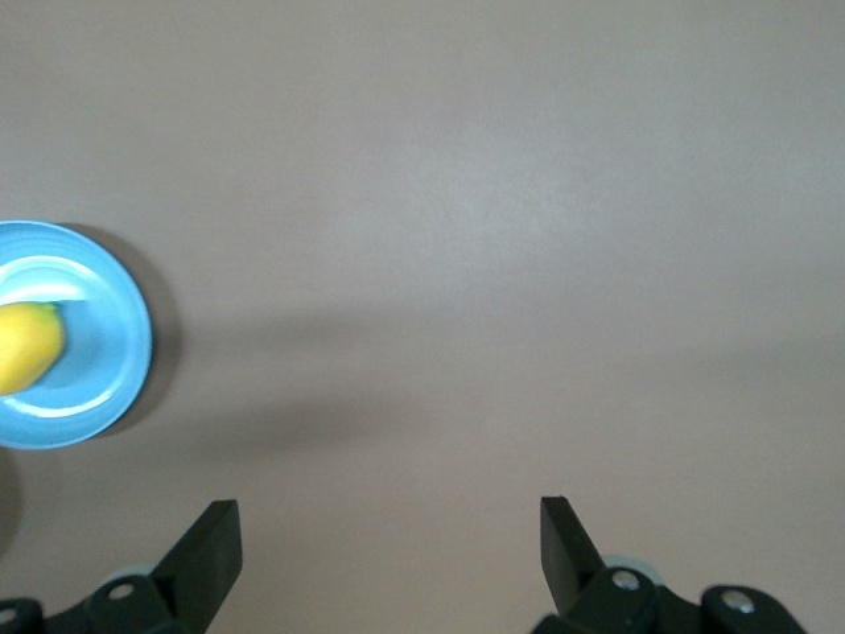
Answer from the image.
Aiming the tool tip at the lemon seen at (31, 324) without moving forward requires 32 cm to the left and 2 cm up.
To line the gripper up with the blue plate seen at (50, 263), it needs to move 32 cm to the left.
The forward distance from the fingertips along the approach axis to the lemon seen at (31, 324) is 27 cm.
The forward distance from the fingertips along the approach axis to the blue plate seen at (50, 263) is 30 cm.
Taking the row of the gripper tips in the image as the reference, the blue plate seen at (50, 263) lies above it.
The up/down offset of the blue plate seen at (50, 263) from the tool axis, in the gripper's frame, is 8 cm up.
